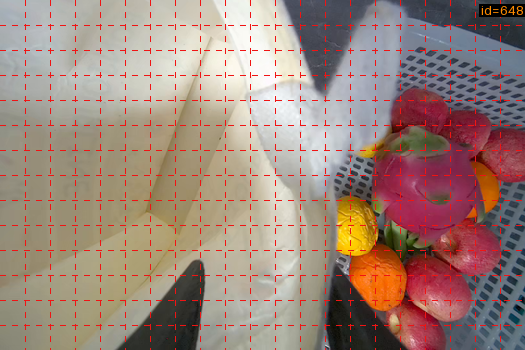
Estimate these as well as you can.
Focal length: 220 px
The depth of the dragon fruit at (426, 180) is 7.5 inches.
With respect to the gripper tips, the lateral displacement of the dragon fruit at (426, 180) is 5.7 inches to the right.
